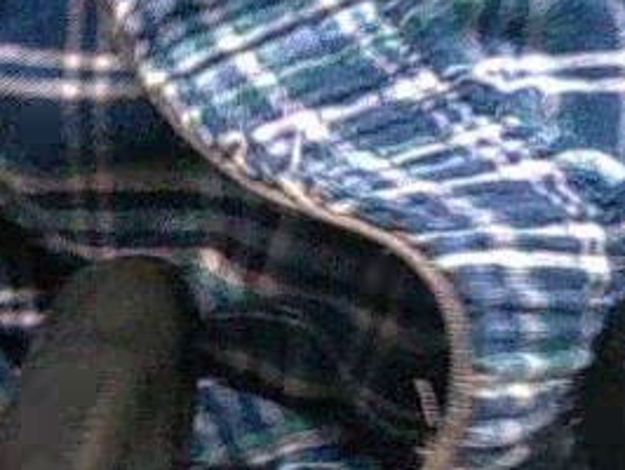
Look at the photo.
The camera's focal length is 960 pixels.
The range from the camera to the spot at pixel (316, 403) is 107 millimeters.
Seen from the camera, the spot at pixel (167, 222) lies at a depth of 102 millimeters.
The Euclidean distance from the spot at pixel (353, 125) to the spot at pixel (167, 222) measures 25 millimeters.
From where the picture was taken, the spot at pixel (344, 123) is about 88 millimeters away.
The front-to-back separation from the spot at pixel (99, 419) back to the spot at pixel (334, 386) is 36 millimeters.
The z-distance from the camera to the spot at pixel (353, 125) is 88 millimeters.
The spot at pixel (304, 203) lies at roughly 85 millimeters from the camera.
